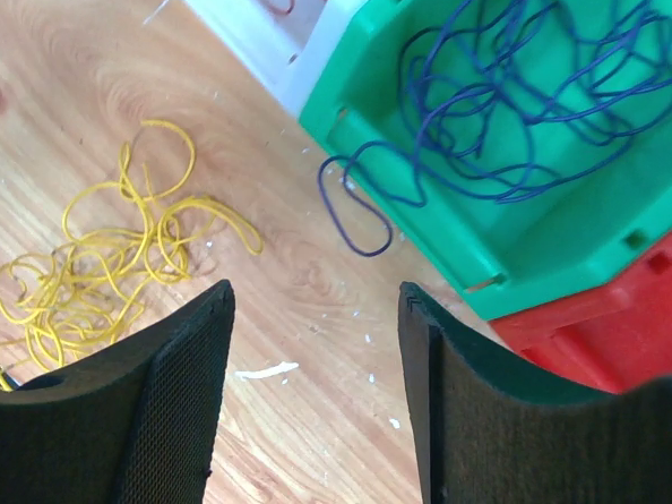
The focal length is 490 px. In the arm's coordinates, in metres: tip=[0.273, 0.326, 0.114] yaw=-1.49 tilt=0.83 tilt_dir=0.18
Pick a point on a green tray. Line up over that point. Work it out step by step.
Green tray: pixel (519, 254)
Where the gripper would land: (347, 259)
Error right in the picture ≈ 0.078 m
Error up in the picture ≈ 0.006 m
Picture right, in the arm's axes = (cos(yaw), sin(yaw)) = (cos(-1.49), sin(-1.49)) = (0.081, -0.997)
Picture up, in the arm's axes = (-sin(yaw), cos(yaw)) = (0.997, 0.081)
Move = error right * picture right + error up * picture up = 0.078 * (0.081, -0.997) + 0.006 * (0.997, 0.081) = (0.012, -0.077) m
Target = tip + move = (0.273, 0.326) + (0.012, -0.077) = (0.285, 0.249) m
Length of the move = sqrt(0.012^2 + (-0.077)^2) = 0.078 m
Lined up already (within 0.02 m)? 0.078 >= 0.02, so no
